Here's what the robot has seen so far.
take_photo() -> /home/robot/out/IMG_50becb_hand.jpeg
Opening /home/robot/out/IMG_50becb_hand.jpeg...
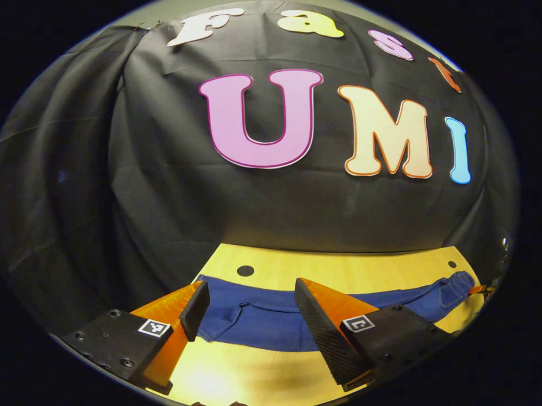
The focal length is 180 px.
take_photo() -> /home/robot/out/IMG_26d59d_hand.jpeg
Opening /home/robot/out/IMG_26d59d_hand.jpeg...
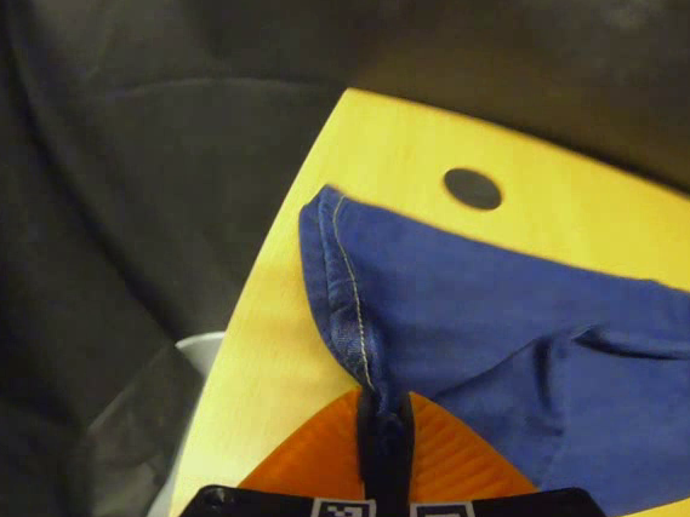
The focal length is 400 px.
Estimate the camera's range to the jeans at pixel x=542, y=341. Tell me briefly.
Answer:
That's 18.8 centimeters.
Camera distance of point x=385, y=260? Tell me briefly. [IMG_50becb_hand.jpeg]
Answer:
Maybe 49.6 centimeters.
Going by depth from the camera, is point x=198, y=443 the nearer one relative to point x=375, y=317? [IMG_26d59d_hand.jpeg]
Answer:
yes
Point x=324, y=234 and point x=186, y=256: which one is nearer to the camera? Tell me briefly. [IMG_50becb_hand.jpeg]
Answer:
The nearer one is point x=324, y=234.
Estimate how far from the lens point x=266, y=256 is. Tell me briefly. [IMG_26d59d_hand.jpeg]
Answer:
Somewhere near 21.0 centimeters.
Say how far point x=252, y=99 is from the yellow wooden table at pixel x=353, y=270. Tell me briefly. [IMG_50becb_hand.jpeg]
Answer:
They're about 59.8 centimeters apart.
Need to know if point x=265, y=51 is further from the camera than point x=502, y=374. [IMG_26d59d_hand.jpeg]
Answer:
yes
